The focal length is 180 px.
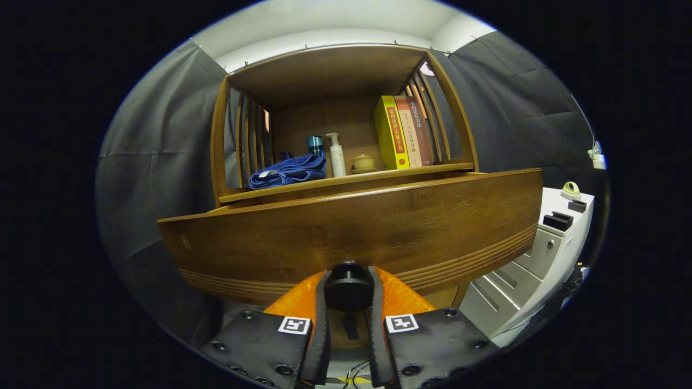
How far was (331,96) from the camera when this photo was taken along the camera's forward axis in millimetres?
622

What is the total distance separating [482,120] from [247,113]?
161.8cm

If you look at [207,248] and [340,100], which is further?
[340,100]

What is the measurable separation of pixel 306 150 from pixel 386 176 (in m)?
0.52

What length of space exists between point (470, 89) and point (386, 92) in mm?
1161

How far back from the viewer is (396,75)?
462 mm

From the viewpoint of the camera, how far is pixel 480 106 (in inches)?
39.50

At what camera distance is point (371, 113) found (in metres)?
0.69

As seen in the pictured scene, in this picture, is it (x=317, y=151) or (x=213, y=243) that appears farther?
(x=317, y=151)

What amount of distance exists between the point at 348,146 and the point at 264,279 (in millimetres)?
679

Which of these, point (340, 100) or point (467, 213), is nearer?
point (467, 213)

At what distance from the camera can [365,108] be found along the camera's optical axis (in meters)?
0.69

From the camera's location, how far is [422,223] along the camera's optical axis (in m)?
0.14

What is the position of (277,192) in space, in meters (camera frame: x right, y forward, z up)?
(-0.138, 0.315, 0.021)

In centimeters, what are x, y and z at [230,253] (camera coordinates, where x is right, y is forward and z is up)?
(-12.1, 14.1, -6.0)

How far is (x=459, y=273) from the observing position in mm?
153

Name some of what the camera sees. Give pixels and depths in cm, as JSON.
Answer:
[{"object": "books", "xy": [407, 132], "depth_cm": 47.9}, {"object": "round dark knob", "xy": [347, 289], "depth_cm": 10.3}]

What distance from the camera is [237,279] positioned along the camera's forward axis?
0.15 m
